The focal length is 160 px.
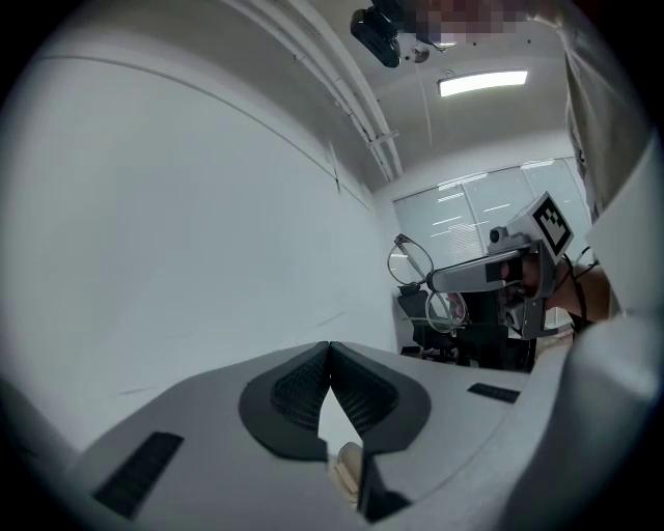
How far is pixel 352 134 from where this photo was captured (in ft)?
4.991

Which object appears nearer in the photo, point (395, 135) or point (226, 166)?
point (226, 166)

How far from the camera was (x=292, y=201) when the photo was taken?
0.685m

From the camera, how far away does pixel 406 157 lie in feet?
5.907

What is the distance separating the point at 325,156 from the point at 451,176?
5.482 feet

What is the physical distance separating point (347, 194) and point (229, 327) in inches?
48.82

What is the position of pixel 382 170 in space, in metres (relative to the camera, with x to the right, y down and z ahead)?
(0.638, -1.178, 1.722)

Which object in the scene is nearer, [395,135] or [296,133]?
[296,133]

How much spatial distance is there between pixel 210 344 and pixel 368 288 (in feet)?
3.676

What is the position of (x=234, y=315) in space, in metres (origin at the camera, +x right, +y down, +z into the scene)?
(-0.282, 0.149, 0.406)

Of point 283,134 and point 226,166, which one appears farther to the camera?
point 283,134

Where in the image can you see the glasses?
[414, 260]

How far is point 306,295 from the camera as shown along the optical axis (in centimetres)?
66.5

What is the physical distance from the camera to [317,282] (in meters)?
0.742

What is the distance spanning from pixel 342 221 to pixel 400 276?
1233 mm

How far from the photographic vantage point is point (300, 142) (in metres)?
0.805

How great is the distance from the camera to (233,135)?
0.451m

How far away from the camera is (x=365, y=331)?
3.541 feet
